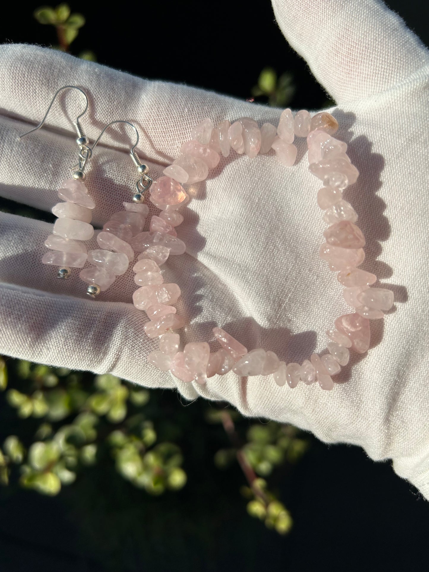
how long the rose quartz chip earring located at 71,207 in real life
It's about 55 mm long.

How long would the translucent pink stone chip located at 156,296 be if I held it up to a ruler?
14 mm, roughly.

Please tell me the depth of the translucent pink stone chip located at 156,296 as seen from the camera.
212 mm from the camera.

